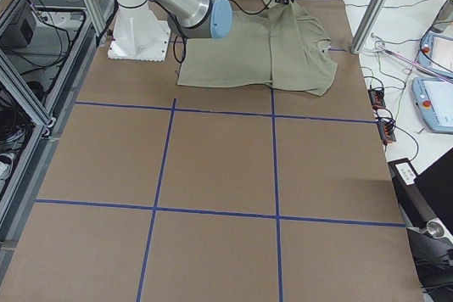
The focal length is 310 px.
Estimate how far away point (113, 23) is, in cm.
139.9
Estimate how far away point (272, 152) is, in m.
1.141
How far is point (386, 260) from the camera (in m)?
0.932
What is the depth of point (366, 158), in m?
1.127
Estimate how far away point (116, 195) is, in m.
1.045
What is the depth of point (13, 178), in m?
1.854
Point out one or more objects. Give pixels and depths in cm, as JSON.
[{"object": "black control box", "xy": [19, 30], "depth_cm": 240.9}, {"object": "orange black electronics board", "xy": [377, 97], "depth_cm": 137.4}, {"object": "aluminium frame rack", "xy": [7, 105], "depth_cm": 208.9}]
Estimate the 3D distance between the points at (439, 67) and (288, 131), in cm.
89.4
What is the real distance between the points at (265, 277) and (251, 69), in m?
0.829
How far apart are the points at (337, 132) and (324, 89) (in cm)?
20.9
